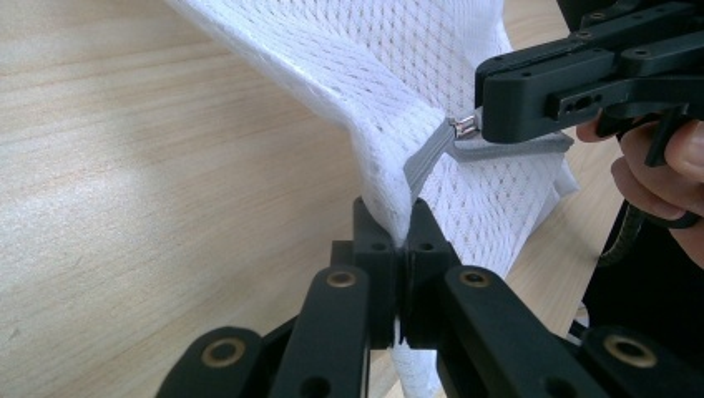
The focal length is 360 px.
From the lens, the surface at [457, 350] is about 68 mm away.
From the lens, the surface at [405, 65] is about 181 mm away.
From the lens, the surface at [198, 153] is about 116 mm away.
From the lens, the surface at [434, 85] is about 189 mm away.
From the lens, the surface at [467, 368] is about 65 mm away.
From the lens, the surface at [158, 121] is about 111 mm away.
